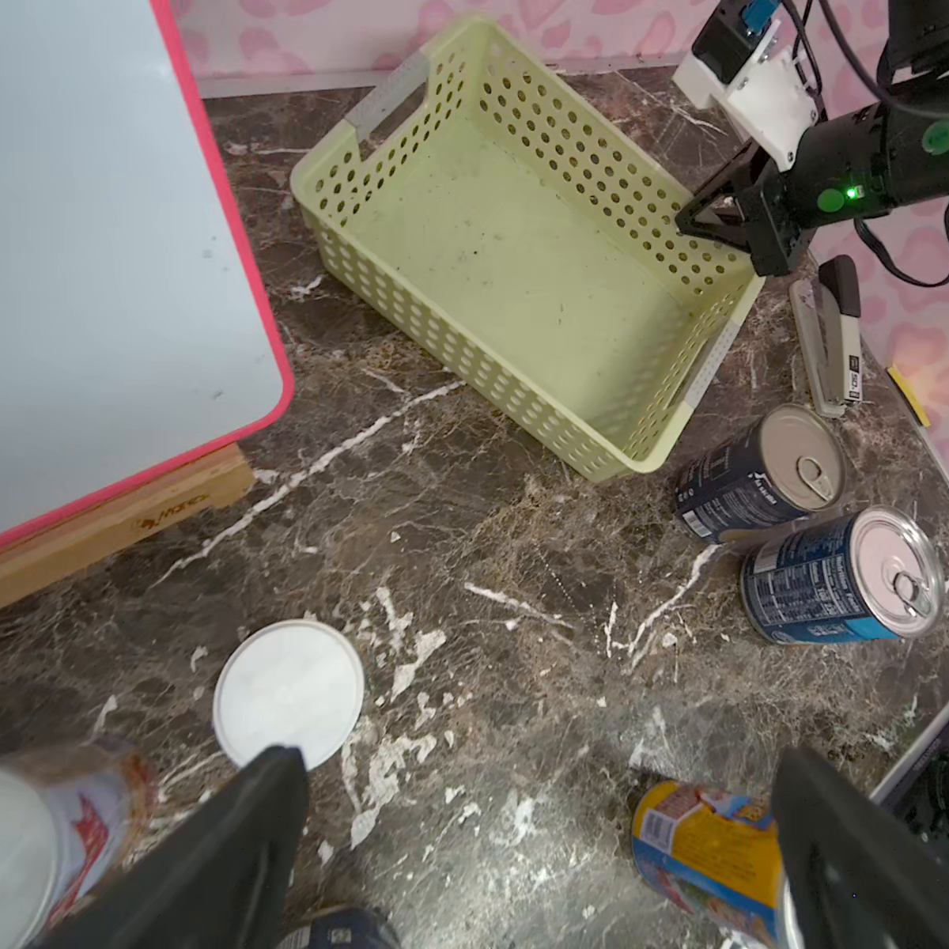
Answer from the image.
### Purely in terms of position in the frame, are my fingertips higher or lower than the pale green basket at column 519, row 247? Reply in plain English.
In the frame, the fingertips appear lower than the pale green basket at column 519, row 247.

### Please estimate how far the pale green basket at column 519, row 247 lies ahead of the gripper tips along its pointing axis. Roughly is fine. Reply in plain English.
In the gripper's forward direction, the gap from the tips to the pale green basket at column 519, row 247 measures 17 in.

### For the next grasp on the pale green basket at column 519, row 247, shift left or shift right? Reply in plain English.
With respect to the fingers, the pale green basket at column 519, row 247 is located on the left.

